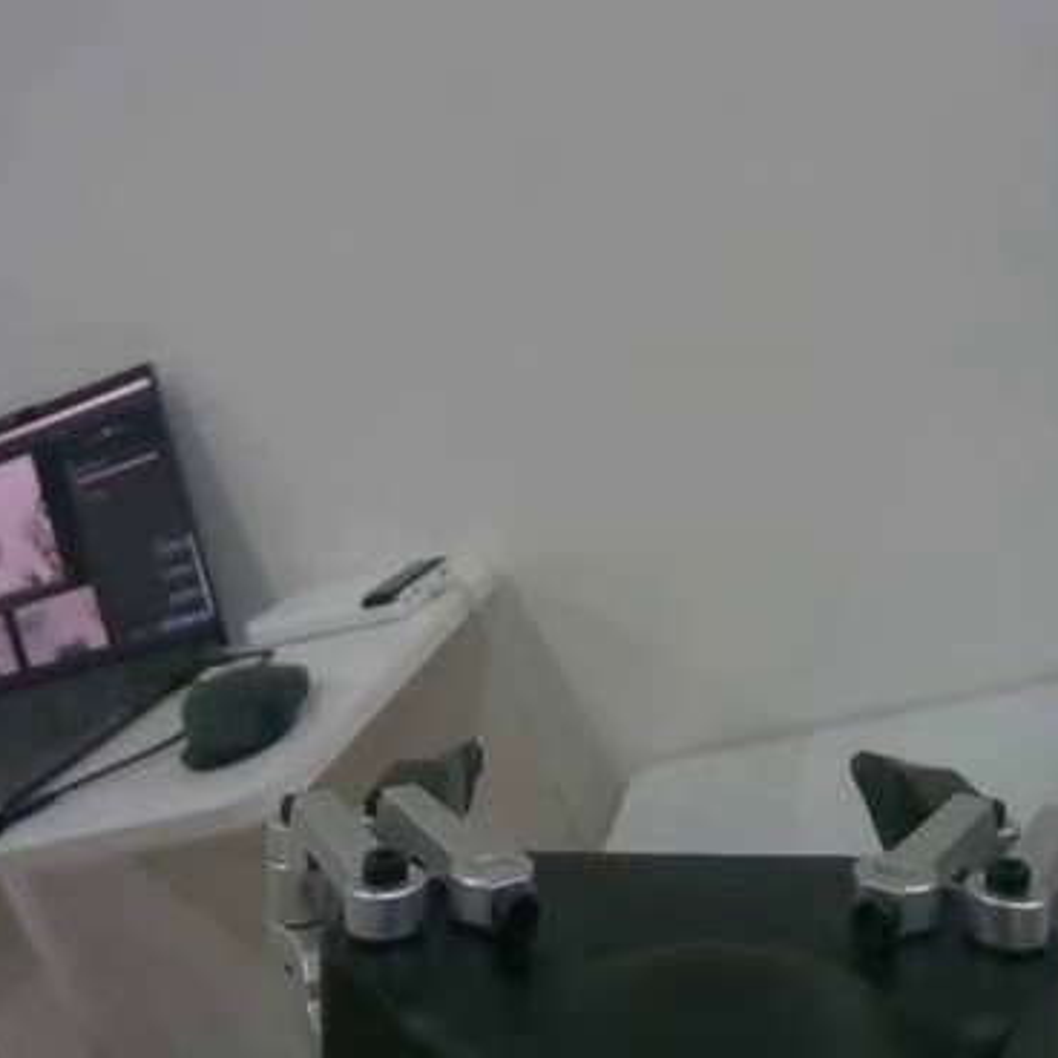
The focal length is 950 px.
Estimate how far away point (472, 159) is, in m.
0.719
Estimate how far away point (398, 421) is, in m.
0.787
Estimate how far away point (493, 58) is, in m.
0.697
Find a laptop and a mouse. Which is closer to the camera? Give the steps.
Laptop: at (33, 516), depth ≈ 86.4 cm
Mouse: at (242, 702), depth ≈ 55.4 cm
Compare the depths: 55.4 < 86.4
Closer: mouse
